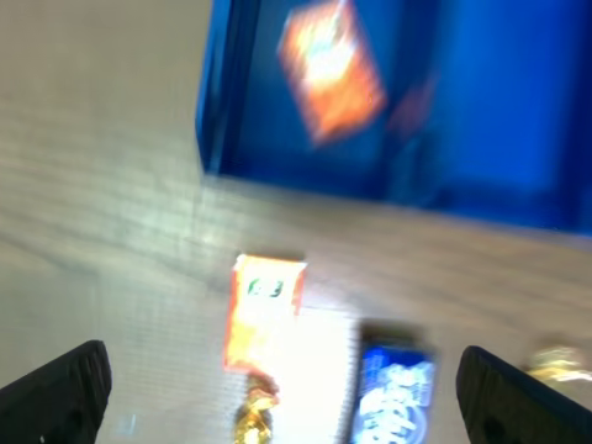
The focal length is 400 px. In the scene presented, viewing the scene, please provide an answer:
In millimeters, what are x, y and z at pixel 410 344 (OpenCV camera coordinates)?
(71, 77, 254)

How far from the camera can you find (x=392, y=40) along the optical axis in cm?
25.0

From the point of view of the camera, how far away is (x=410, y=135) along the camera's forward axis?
0.250 meters

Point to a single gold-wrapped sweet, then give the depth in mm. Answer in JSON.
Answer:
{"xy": [254, 413], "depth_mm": 245}

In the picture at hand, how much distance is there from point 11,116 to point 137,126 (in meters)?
0.078

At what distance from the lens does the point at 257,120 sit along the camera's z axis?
0.802 ft

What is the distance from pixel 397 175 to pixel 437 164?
2.5 centimetres

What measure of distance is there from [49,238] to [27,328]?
5.7 cm

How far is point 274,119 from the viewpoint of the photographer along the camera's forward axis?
24.5 cm

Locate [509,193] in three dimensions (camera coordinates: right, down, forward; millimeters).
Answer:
(132, -18, 253)

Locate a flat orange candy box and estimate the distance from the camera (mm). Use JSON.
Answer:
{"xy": [263, 308], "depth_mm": 239}

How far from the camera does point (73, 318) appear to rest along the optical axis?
239mm

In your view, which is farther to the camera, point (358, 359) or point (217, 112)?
point (358, 359)

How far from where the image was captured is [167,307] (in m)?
0.243

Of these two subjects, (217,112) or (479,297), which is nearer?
(217,112)

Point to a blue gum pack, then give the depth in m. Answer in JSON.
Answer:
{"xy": [392, 389], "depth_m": 0.230}

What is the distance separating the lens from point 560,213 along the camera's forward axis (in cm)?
25.3

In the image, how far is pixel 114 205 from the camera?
0.790 feet

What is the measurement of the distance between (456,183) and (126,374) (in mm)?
235

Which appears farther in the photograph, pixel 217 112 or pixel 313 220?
pixel 313 220
